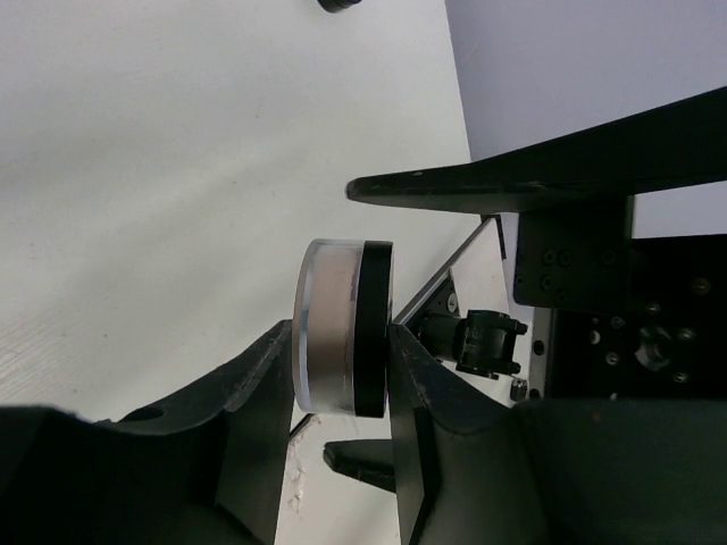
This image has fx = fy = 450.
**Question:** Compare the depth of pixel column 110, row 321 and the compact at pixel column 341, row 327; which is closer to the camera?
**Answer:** the compact at pixel column 341, row 327

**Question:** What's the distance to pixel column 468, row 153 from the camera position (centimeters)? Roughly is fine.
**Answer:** 70 cm

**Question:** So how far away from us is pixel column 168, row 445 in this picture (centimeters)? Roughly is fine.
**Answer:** 5 cm

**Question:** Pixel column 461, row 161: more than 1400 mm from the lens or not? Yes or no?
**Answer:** no

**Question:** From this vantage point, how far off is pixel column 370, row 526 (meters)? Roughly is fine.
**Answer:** 0.58 m

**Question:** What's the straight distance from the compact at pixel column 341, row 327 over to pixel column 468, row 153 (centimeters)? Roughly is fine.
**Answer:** 63 cm

